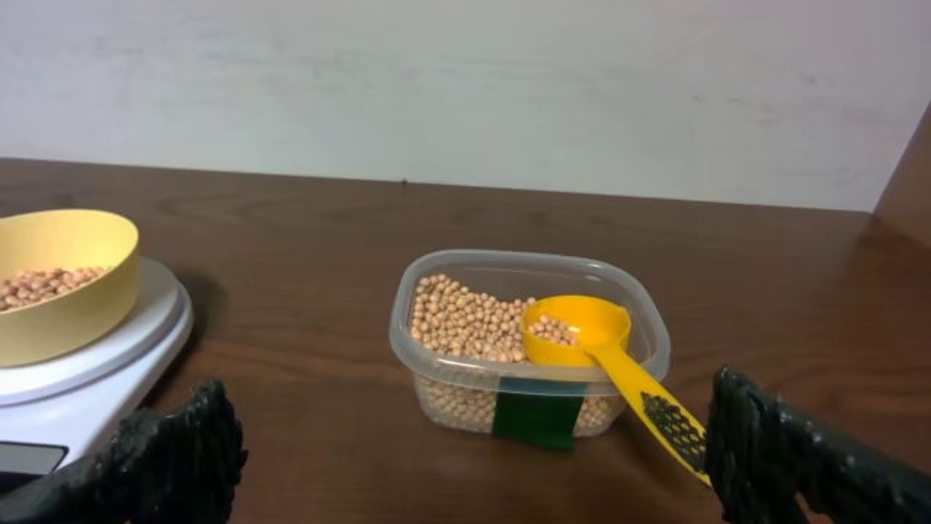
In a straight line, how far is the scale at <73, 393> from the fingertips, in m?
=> 0.282 m
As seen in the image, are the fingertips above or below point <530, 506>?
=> above
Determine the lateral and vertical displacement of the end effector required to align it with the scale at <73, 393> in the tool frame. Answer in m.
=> 0.221 m left and 0.109 m down
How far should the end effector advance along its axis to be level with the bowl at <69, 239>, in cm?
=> 22.2 cm
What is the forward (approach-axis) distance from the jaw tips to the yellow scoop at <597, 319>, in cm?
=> 18.5 cm
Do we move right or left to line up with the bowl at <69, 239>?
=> left
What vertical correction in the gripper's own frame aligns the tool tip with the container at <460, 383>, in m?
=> 0.087 m down
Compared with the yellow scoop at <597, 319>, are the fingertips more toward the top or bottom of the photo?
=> bottom
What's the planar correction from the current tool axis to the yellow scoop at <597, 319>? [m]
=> 0.085 m right and 0.087 m down
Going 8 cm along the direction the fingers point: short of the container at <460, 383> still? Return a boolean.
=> true
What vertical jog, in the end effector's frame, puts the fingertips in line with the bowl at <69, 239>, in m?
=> 0.049 m down
